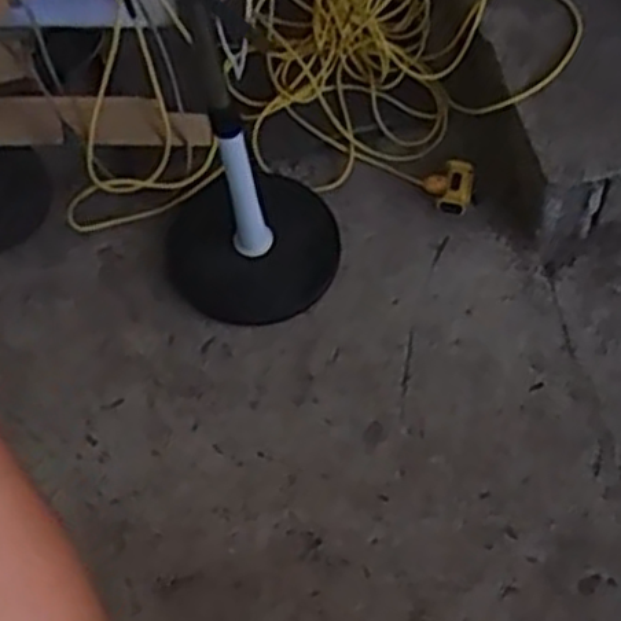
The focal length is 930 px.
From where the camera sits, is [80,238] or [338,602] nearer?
[338,602]

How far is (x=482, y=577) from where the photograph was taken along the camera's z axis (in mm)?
1316

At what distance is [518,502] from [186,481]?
0.512 meters

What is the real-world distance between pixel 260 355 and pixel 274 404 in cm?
8.9

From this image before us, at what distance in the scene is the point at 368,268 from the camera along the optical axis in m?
1.581

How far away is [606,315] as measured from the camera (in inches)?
58.86

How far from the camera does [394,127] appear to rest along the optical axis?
5.496 ft

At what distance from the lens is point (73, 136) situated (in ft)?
4.518

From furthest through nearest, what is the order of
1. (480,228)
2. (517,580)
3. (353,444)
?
(480,228), (353,444), (517,580)

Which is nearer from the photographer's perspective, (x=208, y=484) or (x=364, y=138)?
(x=208, y=484)

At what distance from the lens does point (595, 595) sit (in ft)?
4.210

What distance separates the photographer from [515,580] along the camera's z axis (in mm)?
1307

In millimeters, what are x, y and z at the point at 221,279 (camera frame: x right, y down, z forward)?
(-141, -49, 1573)

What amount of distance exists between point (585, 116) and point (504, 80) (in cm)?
17.0

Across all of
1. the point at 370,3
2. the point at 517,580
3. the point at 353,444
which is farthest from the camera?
the point at 370,3

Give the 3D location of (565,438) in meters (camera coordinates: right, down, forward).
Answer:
(0.396, 0.200, 1.401)

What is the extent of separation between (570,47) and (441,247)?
414mm

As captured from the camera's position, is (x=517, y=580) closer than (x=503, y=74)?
Yes

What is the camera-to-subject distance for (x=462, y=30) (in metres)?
1.666

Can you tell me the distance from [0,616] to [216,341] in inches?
46.20

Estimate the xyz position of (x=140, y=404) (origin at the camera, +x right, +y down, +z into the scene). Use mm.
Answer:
(-267, 153, 1544)

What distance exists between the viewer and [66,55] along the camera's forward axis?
5.387ft

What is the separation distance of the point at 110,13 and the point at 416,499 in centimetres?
85.8
